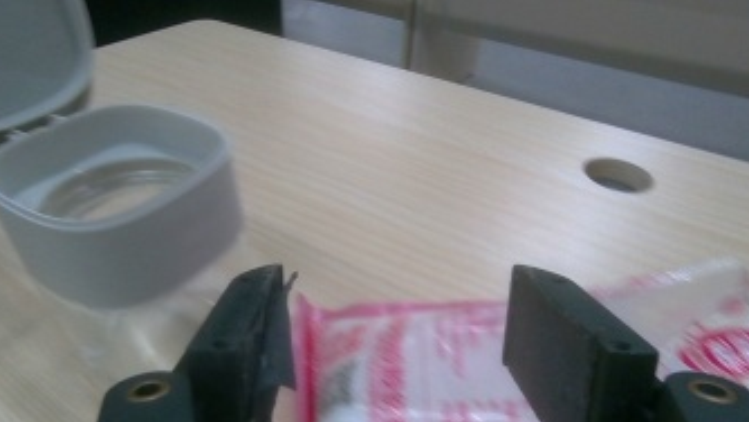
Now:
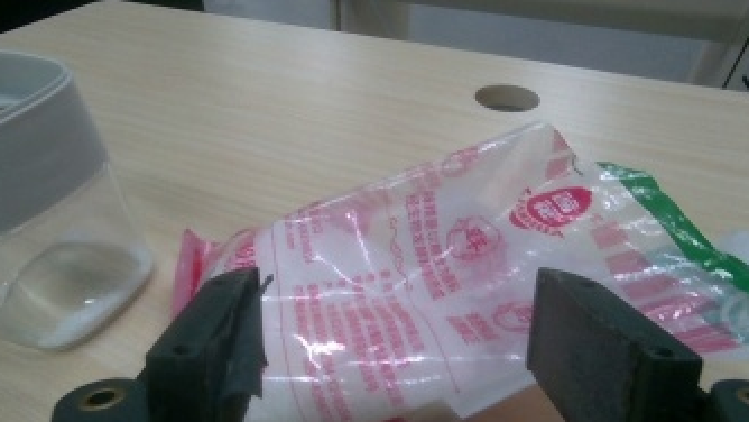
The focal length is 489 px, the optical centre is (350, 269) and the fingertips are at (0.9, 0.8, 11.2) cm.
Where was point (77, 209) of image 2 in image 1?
[209, 276]
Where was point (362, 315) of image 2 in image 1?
out of view
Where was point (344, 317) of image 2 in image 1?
out of view
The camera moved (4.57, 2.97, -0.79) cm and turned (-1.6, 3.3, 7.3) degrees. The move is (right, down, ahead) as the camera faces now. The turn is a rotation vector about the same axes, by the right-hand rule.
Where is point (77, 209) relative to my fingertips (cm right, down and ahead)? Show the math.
Same point in image 1: (209, 276)
Lens distortion: small
Without the rotation = (209, 276) rotated by (1.6, -3.3, -7.3) degrees = (179, 282)
Shift in x = 179 − 77 = 102 px
Pixels from centre = 179 − 350 = -171 px
Depth = (focal length × move right − pixels from centre × move ahead) / shift = (489 × 4.57 − (-171) × (-0.79)) / 102 = (2234.73 − 135.09) / 102 = 2099.64 / 102 = 20.6 cm
Right of the camera = (x − centre x) × depth / focal length = (77 − 350) × 20.6 / 489 = -11.5 cm
Down from the camera = (y − centre y) × depth / focal length = (209 − 269) × 20.6 / 489 = -2.5 cm
Offset = (right, down, depth) − fingertips = (-11.5, -2.5, 20.6) − (0.9, 0.8, 11.2) = (-12.4, -3.3, 9.4) cm
Between the fingers? no
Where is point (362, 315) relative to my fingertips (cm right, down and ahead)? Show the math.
Same point in image 1: out of view, so can't triangulate
Estimated depth ≈ 15.7 cm
Right of the camera = (x − centre x) × depth / focal length = (362 − 350) × 15.7 / 489 = 0.4 cm
Down from the camera = (y − centre y) × depth / focal length = (315 − 269) × 15.7 / 489 = 1.5 cm
Offset = (right, down, depth) − fingertips = (0.4, 1.5, 15.7) − (0.9, 0.8, 11.2) = (-0.5, 0.7, 4.5) cm
Between the fingers? no
